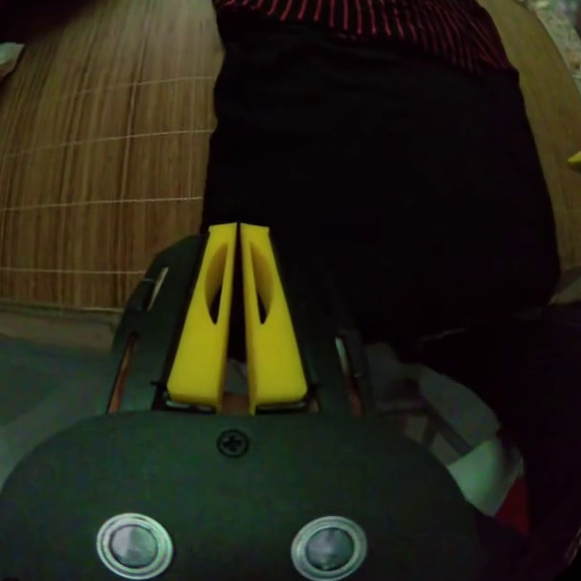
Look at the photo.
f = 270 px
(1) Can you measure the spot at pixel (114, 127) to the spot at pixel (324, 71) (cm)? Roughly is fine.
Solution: 25 cm
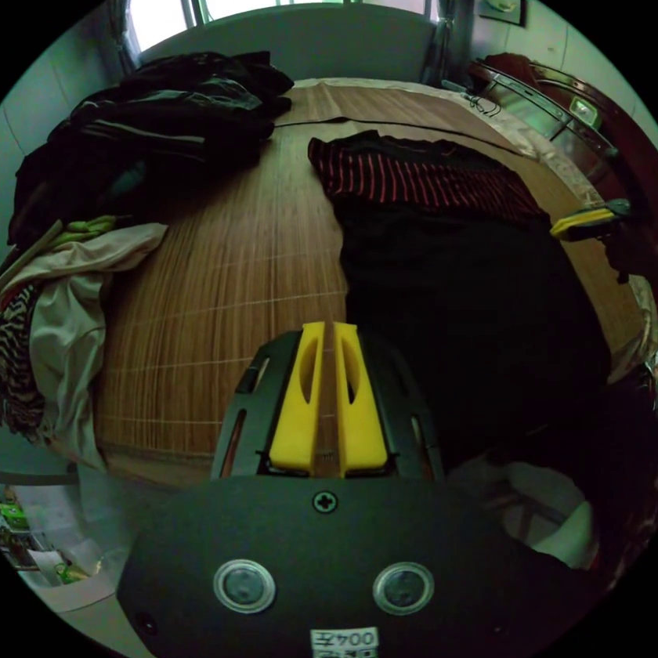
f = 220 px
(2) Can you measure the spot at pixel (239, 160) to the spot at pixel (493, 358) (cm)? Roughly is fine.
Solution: 60 cm
